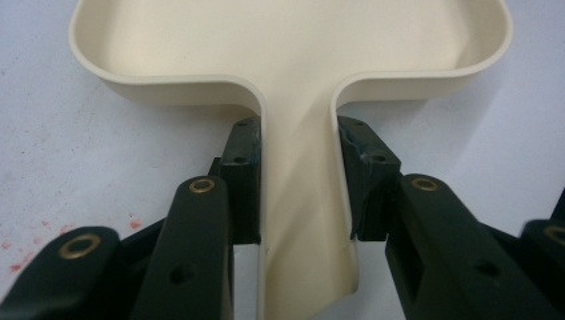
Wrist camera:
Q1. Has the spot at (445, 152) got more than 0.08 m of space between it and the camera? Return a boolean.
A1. True

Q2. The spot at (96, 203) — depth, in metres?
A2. 0.135 m.

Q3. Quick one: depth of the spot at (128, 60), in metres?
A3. 0.124 m.

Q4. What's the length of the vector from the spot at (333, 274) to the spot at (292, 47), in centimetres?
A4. 9.5 cm.

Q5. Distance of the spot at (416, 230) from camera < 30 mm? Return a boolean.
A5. False

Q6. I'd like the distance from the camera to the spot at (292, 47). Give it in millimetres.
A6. 130 mm.

